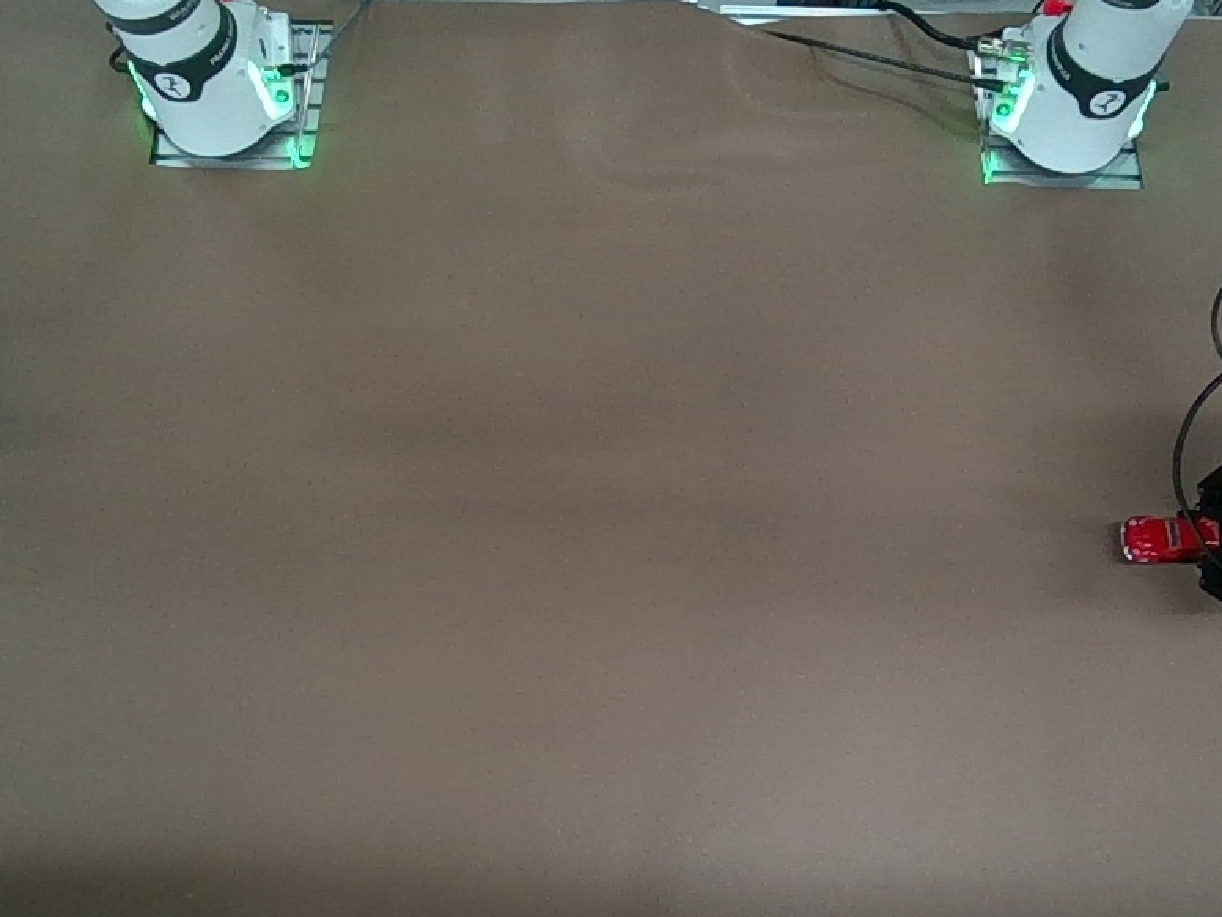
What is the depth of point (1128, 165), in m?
1.24
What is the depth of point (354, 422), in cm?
114.1
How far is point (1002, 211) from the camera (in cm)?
121.8
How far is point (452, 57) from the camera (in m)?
1.30
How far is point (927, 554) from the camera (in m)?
1.09
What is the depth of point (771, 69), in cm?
126.3
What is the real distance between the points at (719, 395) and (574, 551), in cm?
24.2
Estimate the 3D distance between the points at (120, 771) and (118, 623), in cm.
15.3
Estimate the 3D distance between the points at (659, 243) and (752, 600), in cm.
44.0
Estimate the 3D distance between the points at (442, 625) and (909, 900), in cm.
53.6
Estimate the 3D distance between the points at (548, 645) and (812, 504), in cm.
32.1
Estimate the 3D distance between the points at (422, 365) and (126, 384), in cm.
33.5
